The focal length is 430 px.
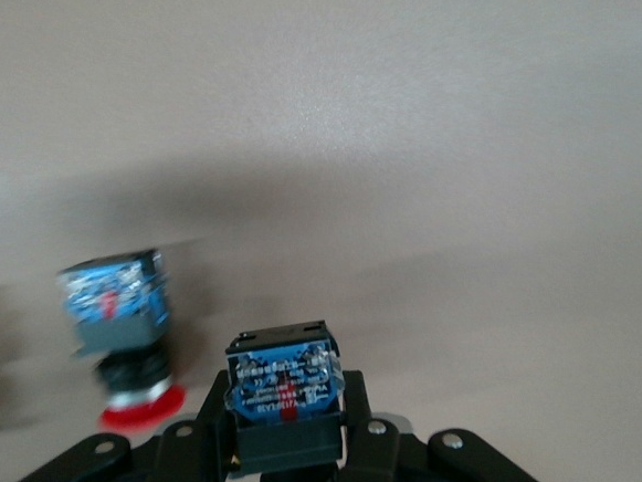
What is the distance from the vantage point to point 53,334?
0.218 m

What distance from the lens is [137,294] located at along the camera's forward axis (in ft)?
0.627

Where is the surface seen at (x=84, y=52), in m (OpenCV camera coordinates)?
(-0.108, -0.086, 0.192)

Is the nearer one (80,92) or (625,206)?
(80,92)

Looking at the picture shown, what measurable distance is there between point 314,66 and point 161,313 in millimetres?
138

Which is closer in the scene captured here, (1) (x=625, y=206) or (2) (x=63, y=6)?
(2) (x=63, y=6)

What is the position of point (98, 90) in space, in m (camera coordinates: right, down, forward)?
(-0.103, -0.070, 0.195)

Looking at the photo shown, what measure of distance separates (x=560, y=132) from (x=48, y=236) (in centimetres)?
25.7

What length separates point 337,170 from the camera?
8.18 inches

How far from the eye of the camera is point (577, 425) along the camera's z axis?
241 millimetres

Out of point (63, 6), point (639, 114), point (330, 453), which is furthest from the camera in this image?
point (639, 114)

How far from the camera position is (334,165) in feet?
0.679

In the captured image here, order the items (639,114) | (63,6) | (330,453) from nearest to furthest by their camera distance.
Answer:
(330,453) < (63,6) < (639,114)

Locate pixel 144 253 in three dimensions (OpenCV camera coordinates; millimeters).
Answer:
(-84, 6, 202)

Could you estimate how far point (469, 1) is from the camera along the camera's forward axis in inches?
7.66

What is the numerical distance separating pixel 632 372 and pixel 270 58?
25.4 centimetres

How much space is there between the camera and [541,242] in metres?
0.220

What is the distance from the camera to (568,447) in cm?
24.4

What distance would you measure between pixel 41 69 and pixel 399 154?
0.171m

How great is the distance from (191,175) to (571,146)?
0.187m

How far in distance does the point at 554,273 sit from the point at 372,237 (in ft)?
0.322

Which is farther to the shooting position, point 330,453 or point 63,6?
point 63,6

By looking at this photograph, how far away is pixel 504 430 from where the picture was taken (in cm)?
24.0
